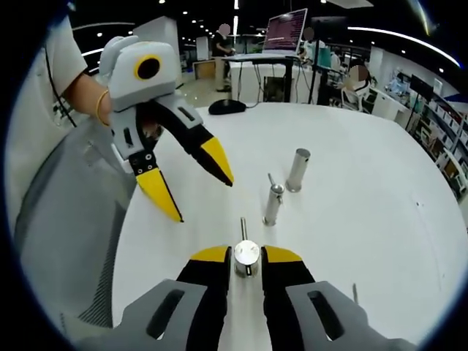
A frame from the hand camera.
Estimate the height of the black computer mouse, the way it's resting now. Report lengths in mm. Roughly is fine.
33 mm
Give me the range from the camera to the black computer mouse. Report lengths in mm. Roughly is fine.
409 mm
